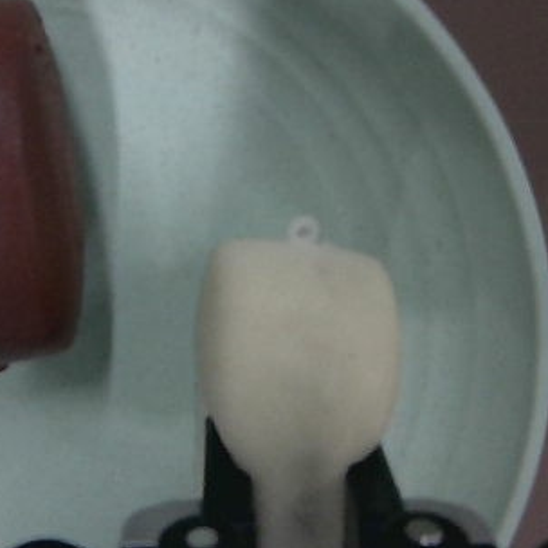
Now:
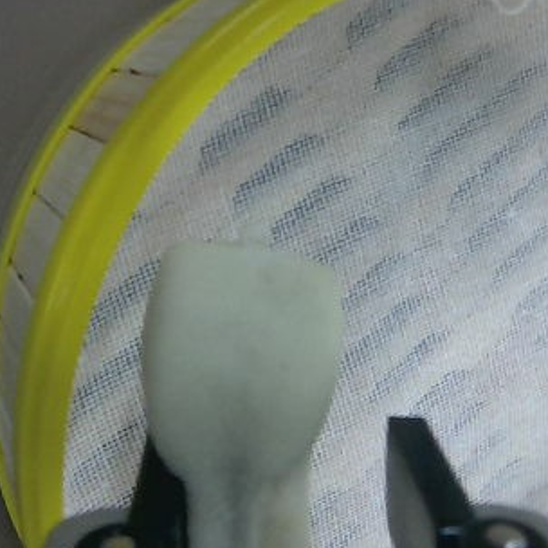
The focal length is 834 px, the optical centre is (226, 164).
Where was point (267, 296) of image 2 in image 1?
moved
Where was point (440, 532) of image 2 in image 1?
on the gripper
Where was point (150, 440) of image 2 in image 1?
moved
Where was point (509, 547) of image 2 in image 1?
on the gripper
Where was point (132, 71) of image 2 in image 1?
out of view
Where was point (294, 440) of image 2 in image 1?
moved
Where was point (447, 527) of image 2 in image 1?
on the gripper
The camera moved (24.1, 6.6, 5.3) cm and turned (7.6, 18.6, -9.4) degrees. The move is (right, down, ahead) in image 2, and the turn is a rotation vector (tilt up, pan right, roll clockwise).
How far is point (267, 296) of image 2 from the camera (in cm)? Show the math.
Same point in image 1: it moved, so can't triangulate
Depth by eye ≈ 13.8 cm
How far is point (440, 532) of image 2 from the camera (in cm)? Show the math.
Same point in image 1: it moves with the camera, so can't triangulate
Depth by eye ≈ 11.9 cm
